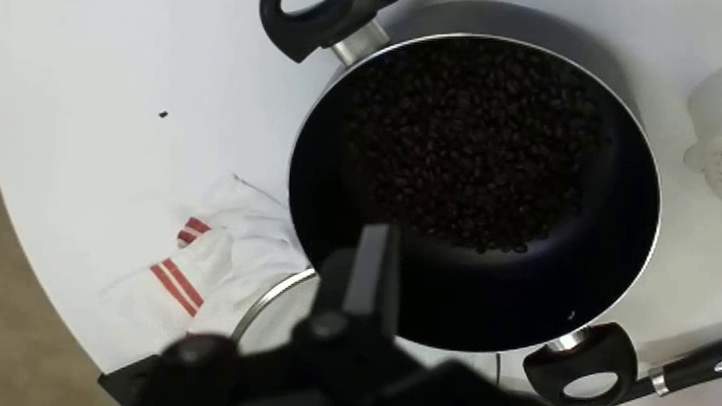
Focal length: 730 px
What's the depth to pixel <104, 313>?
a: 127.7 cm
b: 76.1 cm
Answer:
b
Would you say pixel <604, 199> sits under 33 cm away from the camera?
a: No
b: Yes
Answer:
a
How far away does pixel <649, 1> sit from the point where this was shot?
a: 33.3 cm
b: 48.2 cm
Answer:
b
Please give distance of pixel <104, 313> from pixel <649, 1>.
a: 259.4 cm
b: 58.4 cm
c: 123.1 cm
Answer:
b
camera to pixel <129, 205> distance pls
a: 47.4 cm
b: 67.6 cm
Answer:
b
